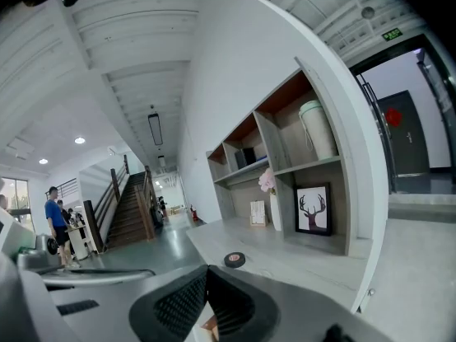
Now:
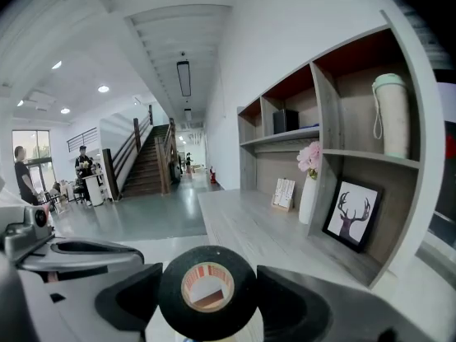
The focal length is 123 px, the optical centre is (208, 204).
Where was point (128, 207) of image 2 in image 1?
[114, 258]
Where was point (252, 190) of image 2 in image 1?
[232, 217]
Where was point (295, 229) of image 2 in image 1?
[275, 237]
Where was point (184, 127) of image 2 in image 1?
[159, 172]
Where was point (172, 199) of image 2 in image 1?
[158, 243]
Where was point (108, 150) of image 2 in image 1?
[89, 201]
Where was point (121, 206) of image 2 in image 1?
[107, 258]
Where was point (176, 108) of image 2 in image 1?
[150, 156]
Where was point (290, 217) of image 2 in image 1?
[268, 229]
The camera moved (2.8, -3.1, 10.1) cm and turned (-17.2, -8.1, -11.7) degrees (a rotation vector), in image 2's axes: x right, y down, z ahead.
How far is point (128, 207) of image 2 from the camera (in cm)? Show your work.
Match in image 1: (114, 258)
Lens distortion: too large to triangulate
Depth ≈ 217.4 cm
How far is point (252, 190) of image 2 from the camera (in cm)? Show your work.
Match in image 1: (232, 217)
Lens distortion: small
Corrected for the turn = (232, 217) rotated by (17.2, 8.1, 11.7) degrees = (251, 186)
Shift in y = 186 − 190 = -4 px, too small to triangulate
Depth ≈ 88.1 cm
